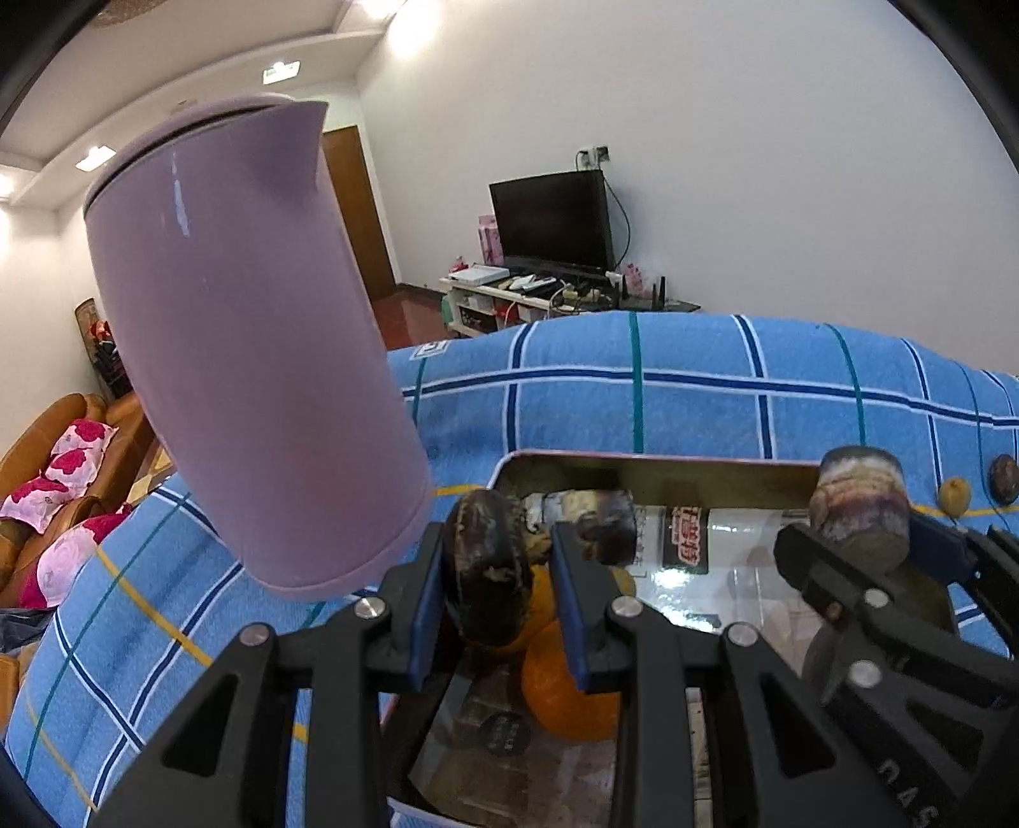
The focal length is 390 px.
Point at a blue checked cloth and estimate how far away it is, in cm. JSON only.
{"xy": [656, 383], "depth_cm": 21.3}
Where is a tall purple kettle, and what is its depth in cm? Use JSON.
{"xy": [235, 297], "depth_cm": 10.6}
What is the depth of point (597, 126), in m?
1.227
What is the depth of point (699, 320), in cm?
22.9
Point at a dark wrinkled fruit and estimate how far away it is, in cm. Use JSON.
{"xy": [486, 571], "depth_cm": 9.3}
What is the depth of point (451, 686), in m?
0.129
